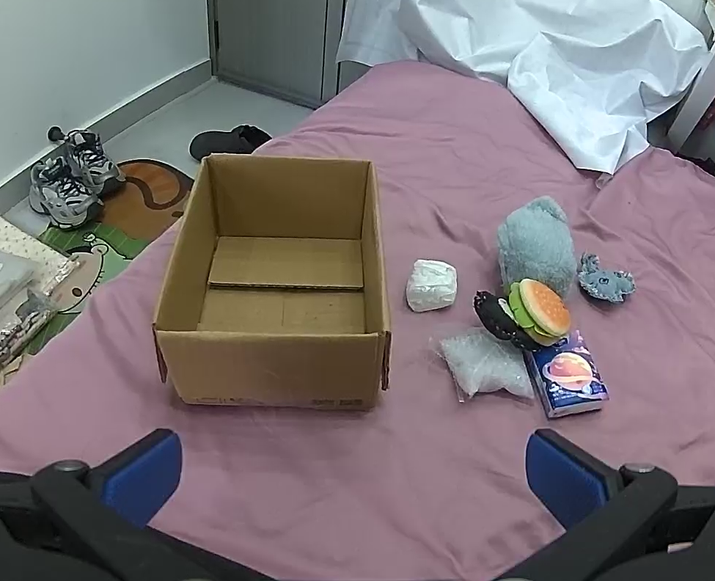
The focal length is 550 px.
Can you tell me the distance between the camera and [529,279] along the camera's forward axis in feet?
1.45

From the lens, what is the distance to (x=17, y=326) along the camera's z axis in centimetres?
90.6

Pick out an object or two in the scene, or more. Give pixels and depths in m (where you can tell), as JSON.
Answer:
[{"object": "white wad", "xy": [431, 286], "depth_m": 0.460}, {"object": "burger plush", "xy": [543, 309], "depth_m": 0.403}, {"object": "small grey-blue plush", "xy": [604, 276], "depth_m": 0.482}, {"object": "blue tissue pack", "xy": [570, 375], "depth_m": 0.401}, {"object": "grey plush", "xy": [534, 248], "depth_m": 0.441}, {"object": "clear bag", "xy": [483, 365]}]

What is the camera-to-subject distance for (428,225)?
0.54 m

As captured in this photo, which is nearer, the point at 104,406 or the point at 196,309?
the point at 104,406

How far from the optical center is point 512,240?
0.45m

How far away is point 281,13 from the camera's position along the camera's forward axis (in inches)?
57.47

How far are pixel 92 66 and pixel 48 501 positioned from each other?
1.52m

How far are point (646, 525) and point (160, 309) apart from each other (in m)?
0.32

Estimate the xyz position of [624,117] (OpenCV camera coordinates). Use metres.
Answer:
(0.432, -0.282, 0.780)

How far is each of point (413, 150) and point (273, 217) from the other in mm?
227

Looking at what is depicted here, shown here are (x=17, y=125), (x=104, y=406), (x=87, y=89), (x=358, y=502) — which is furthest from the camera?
(x=87, y=89)

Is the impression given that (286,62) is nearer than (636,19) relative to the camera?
No

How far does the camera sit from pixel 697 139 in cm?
104.8

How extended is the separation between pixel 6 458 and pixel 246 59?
1563 millimetres

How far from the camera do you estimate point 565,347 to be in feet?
1.38

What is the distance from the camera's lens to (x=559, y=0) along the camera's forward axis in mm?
822

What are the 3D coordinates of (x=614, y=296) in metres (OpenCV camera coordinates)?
(0.238, 0.004, 0.467)
